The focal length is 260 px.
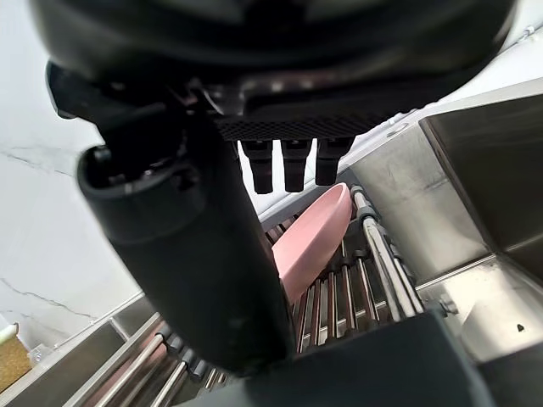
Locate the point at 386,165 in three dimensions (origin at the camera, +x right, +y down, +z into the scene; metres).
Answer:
(0.138, -0.051, 0.317)

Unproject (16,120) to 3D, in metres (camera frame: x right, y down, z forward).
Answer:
(-0.565, -0.187, 0.544)

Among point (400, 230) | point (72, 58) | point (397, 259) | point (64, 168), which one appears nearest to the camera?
point (72, 58)

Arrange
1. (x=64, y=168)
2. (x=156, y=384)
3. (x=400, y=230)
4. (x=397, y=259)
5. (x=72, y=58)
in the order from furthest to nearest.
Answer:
(x=64, y=168), (x=400, y=230), (x=156, y=384), (x=397, y=259), (x=72, y=58)

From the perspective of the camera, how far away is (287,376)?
7.2cm

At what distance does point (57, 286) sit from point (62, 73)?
0.87 meters

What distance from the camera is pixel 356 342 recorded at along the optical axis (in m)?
0.07

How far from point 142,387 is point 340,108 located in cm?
24.9

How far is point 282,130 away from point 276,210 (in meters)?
0.28

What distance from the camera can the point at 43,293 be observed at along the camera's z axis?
0.70 metres

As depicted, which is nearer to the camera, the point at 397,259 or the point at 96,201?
the point at 96,201

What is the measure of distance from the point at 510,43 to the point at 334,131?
0.51 metres

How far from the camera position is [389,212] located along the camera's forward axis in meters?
0.33

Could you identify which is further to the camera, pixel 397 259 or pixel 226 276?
pixel 397 259

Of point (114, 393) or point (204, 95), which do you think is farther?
point (114, 393)

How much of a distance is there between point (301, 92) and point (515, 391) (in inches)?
3.13

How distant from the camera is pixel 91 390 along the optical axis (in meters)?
0.19

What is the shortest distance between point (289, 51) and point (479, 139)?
0.26m

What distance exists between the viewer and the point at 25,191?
597mm

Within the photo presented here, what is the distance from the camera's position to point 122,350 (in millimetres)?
236

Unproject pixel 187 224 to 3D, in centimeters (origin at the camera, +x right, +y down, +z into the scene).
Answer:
(-1.8, 0.4, 5.3)

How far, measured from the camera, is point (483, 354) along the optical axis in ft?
0.81

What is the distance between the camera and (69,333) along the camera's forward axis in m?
0.73
